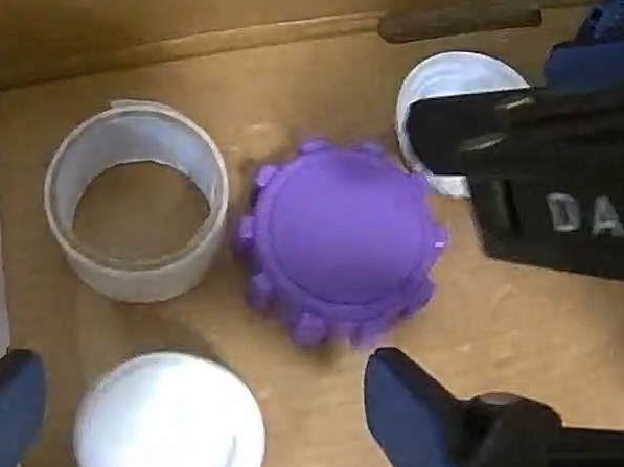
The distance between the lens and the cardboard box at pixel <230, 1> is 21 cm.
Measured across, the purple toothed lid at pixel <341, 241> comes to 5 cm.
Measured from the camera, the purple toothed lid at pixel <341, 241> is 19 cm away.
